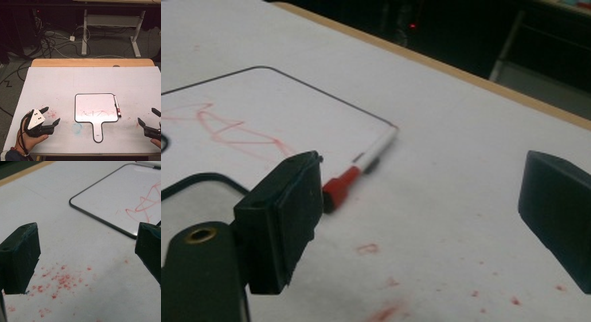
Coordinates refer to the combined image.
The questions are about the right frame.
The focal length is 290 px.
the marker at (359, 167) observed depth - 25.0 cm.
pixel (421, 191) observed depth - 25.0 cm.
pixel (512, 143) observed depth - 33.4 cm.
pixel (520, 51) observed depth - 146.9 cm.
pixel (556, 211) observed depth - 7.9 cm.
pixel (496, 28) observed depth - 148.2 cm.
